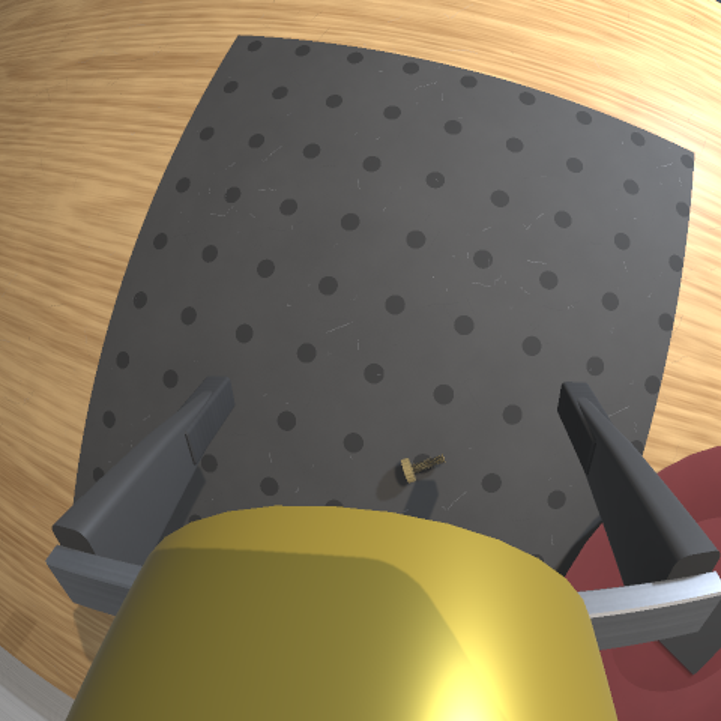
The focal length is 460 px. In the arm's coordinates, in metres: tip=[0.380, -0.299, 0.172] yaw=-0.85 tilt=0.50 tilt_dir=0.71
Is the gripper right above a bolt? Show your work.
Bolt: at (418, 466)
Going straight down, the gripper lands at: (404, 393)
Gap right in the picture ~ 0.008 m
Gap up in the picture ~ -0.042 m
Picture right, in the arm's axes = (cos(yaw), sin(yaw)) = (cos(-0.85), sin(-0.85)) = (0.660, -0.751)
Picture up, in the arm's axes = (-sin(yaw), cos(yaw)) = (0.751, 0.660)
Move = gap right * picture right + gap up * picture up = 0.008 * (0.660, -0.751) + (-0.042) * (0.751, 0.660) = (-0.026, -0.034) m
Target = tip + move = (0.380, -0.299) + (-0.026, -0.034) = (0.354, -0.333) m
Distance to move = sqrt((-0.026)**2 + (-0.034)**2) = 0.043 m
Lined up (within 0.02 m)? 0.043 >= 0.02, so no
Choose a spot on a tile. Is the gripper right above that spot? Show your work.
Tile: at (709, 636)
Going straight down, the gripper lands at: (404, 393)
Gap right in the picture ~ 0.229 m
Gap up in the picture ~ -0.184 m
Picture right, in the arm's axes = (cos(yaw), sin(yaw)) = (cos(-0.85), sin(-0.85)) = (0.660, -0.751)
Picture up, in the arm's axes = (-sin(yaw), cos(yaw)) = (0.751, 0.660)
Move = gap right * picture right + gap up * picture up = 0.229 * (0.660, -0.751) + (-0.184) * (0.751, 0.660) = (0.013, -0.293) m
Target = tip + move = (0.380, -0.299) + (0.013, -0.293) = (0.393, -0.592) m
Distance to move = sqrt(0.013**2 + (-0.293)**2) = 0.293 m
Lined up (within 0.02 m)? 0.293 >= 0.02, so no
